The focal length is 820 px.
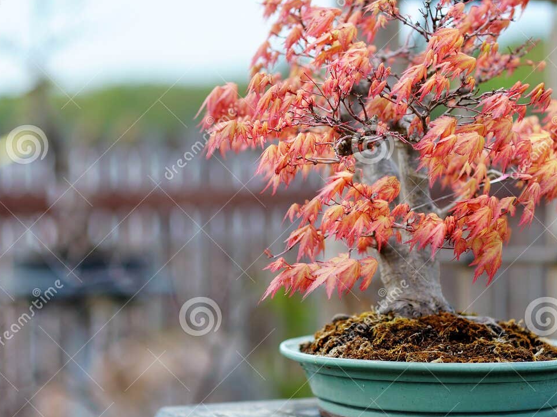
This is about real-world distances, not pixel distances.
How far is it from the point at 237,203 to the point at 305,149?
2.66 m

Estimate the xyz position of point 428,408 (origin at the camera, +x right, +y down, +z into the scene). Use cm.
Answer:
(22, 29, 116)

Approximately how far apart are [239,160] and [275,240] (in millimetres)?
448

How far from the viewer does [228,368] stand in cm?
356

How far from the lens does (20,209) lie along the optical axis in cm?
370

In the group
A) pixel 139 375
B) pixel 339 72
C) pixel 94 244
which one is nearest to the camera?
pixel 339 72

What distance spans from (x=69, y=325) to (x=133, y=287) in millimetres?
516

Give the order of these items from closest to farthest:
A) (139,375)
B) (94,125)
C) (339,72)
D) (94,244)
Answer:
(339,72) → (94,244) → (139,375) → (94,125)

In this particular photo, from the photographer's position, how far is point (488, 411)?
1.16 m

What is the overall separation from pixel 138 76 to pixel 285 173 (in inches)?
200

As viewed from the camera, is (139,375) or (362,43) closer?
(362,43)

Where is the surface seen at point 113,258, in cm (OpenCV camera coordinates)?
(-53, 16, 261)

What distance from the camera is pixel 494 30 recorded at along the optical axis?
1.32 m

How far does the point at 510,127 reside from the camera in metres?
1.16

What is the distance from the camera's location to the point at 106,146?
12.5ft

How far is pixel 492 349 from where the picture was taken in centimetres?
120

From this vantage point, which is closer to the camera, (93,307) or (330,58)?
(330,58)

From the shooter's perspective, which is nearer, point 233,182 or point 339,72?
point 339,72

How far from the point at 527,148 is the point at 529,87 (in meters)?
0.13

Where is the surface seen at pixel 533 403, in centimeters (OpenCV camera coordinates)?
(37, 29, 118)

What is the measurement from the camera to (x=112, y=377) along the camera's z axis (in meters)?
3.37

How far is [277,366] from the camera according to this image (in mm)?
3935

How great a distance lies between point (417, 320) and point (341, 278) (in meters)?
0.18
